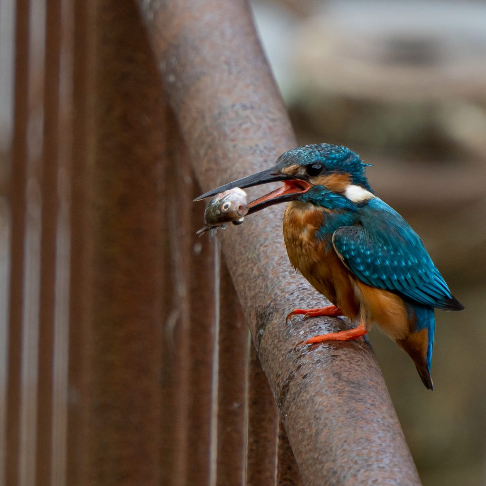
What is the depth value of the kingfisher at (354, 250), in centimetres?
48 cm.
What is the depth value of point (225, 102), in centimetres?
48 cm.
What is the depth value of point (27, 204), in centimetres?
69 cm.
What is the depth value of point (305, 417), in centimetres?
36 cm.
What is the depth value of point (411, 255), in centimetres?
51 cm.
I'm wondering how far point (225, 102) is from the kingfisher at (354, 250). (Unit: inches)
3 in.
